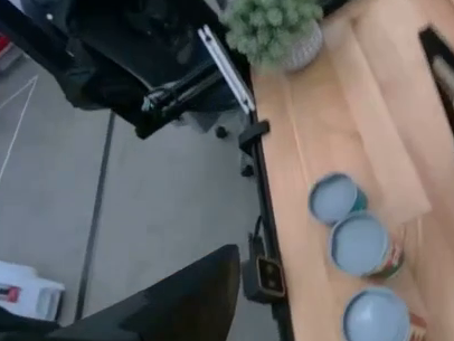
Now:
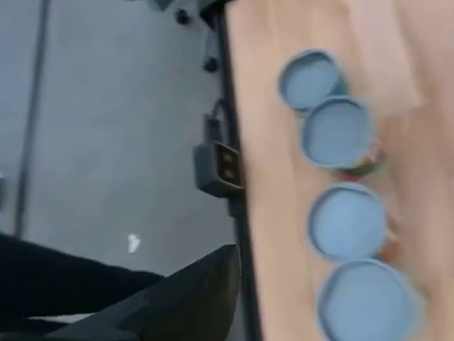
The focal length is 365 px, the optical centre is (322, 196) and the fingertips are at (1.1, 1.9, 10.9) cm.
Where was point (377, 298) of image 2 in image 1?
out of view
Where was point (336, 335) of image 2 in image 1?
out of view
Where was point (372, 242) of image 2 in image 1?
[401, 339]
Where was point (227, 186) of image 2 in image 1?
[271, 294]
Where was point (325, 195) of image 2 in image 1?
[355, 299]
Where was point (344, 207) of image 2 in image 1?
[372, 309]
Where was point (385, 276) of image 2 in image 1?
out of view
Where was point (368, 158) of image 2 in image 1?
[390, 261]
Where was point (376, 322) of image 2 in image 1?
out of view
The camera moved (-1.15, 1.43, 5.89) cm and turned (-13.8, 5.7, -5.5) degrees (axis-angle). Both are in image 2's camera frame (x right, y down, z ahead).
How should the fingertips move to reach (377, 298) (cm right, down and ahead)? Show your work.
Same point in image 1: out of view, so can't triangulate
Depth by eye ~ 23.1 cm
Right of the camera = (x - centre x) * depth / focal length = (377 - 322) * 23.1 / 365 = 3.5 cm
Down from the camera = (y - centre y) * depth / focal length = (298 - 196) * 23.1 / 365 = 6.5 cm
From the fingertips = (right, down, depth) - fingertips = (3.5, 6.5, 23.1) - (1.1, 1.9, 10.9) = (2.4, 4.6, 12.2) cm
Is that point where the fingertips would close? no
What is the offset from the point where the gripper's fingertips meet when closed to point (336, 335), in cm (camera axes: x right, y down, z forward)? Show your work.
Same point in image 1: out of view, so can't triangulate
Depth by eye ~ 23.4 cm
Right of the camera = (x - centre x) * depth / focal length = (336 - 322) * 23.4 / 365 = 0.9 cm
Down from the camera = (y - centre y) * depth / focal length = (335 - 196) * 23.4 / 365 = 8.9 cm
From the fingertips = (right, down, depth) - fingertips = (0.9, 8.9, 23.4) - (1.1, 1.9, 10.9) = (-0.2, 7.0, 12.5) cm
Is that point where the fingertips would close? no
